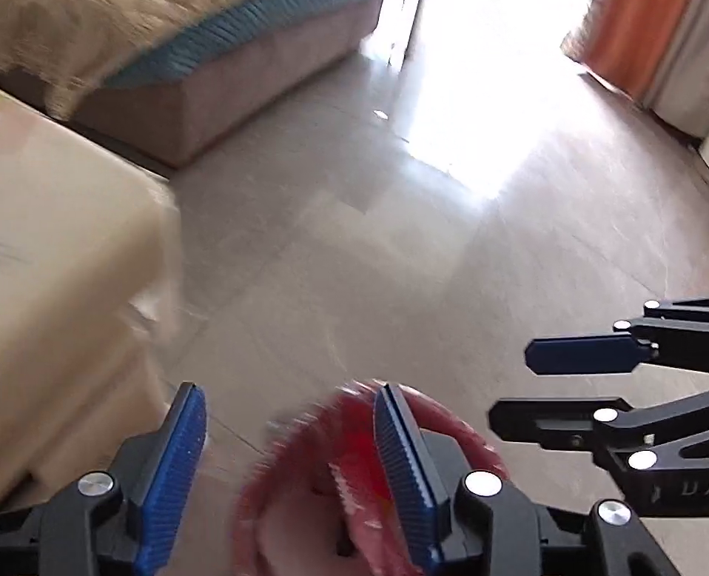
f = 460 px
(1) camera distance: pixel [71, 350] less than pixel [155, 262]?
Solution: Yes.
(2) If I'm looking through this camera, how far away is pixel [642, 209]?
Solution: 46.9 in.
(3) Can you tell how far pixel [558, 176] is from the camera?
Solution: 45.4 in.
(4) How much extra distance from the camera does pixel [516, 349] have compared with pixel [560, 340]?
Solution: 22.1 in.
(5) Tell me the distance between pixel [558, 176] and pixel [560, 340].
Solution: 44.2 in.
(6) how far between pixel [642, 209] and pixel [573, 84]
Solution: 34.3 in.
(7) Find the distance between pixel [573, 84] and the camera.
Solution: 68.7 in.
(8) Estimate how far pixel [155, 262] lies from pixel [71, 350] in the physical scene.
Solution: 2.2 in.
